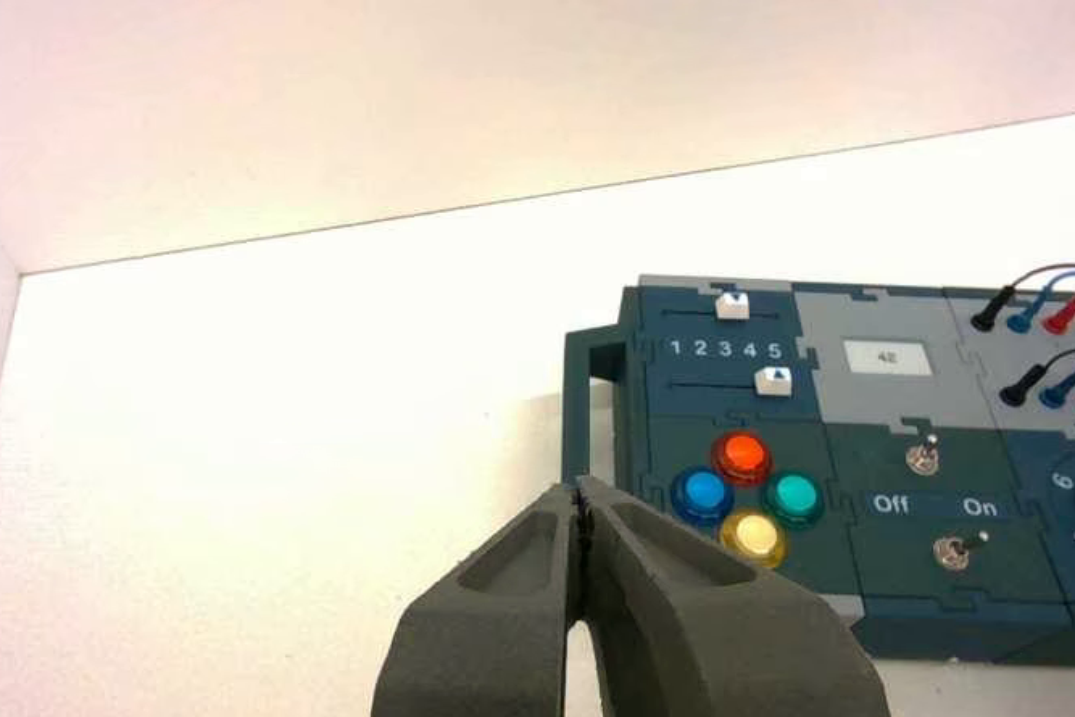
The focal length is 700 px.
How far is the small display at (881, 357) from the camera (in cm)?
42.9
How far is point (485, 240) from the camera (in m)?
0.602
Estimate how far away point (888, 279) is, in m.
0.581
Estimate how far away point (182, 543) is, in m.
0.440
